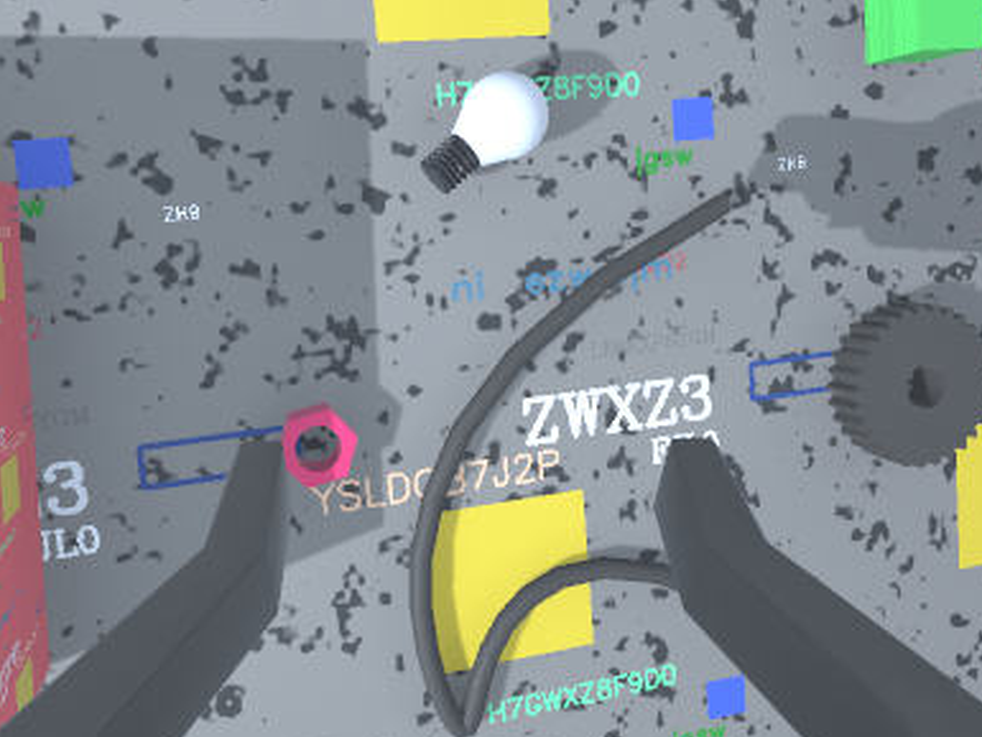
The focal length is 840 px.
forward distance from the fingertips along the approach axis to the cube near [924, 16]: 15.1 centimeters
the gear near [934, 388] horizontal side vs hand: right
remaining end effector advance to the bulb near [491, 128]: 11.2 centimeters
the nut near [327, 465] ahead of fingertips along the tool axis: 6.8 centimeters
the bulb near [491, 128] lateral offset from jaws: right by 1.1 centimeters
